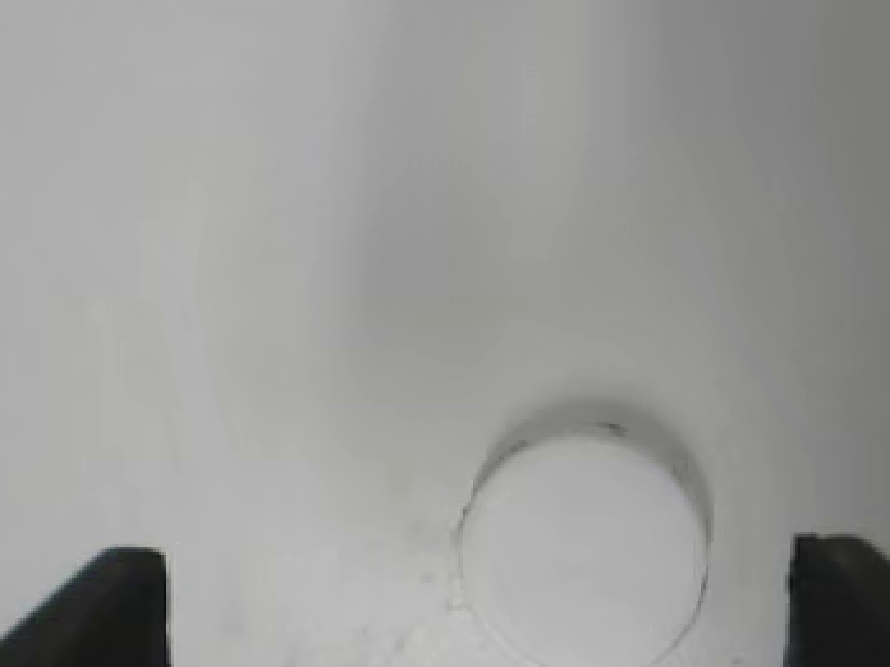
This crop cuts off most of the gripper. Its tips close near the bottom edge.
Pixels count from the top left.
To line up with the cap at [584, 558], the gripper must shift right.
The distance from the camera to the cap at [584, 558] is 20.1 centimetres.
